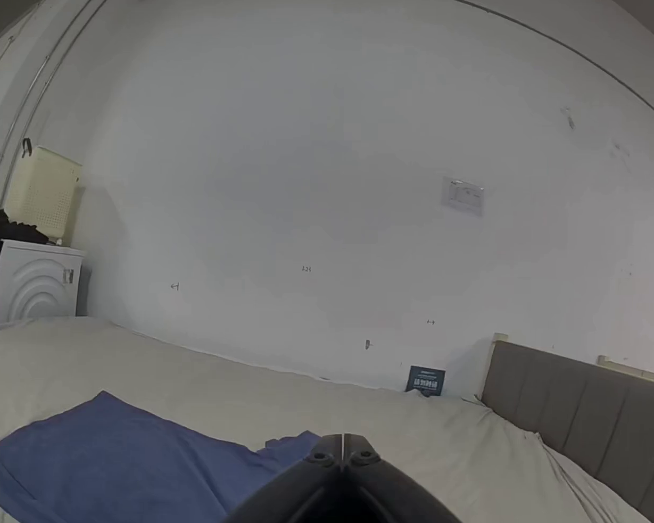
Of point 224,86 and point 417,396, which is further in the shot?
point 224,86

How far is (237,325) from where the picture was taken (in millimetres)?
1375

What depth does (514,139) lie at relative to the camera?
1.445 meters

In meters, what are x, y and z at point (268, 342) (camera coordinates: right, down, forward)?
(-0.277, 0.371, 1.357)

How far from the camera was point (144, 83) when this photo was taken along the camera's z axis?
1.628 metres

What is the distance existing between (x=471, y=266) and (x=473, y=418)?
73.5 cm

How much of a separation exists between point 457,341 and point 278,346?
860 mm

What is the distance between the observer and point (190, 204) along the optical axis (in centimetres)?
146.9

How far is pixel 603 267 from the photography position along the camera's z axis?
4.313 feet

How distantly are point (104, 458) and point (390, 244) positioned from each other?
1.312m

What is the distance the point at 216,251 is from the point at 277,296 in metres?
0.384

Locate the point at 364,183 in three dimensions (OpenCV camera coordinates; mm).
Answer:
(178, -380, 1437)

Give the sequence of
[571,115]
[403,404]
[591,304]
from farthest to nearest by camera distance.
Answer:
[571,115], [591,304], [403,404]

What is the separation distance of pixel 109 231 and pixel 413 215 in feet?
5.497

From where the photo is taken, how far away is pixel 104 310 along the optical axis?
1430 millimetres

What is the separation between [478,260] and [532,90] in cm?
129.5

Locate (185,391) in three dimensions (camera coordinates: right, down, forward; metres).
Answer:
(-0.417, 0.360, 0.760)

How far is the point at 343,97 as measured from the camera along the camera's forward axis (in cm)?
151.1

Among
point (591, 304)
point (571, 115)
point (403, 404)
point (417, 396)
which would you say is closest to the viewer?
point (403, 404)

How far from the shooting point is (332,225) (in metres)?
1.416

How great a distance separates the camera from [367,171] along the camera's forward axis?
1.445 metres

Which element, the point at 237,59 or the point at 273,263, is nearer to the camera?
the point at 273,263

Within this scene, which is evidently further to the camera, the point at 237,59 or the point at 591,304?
the point at 237,59
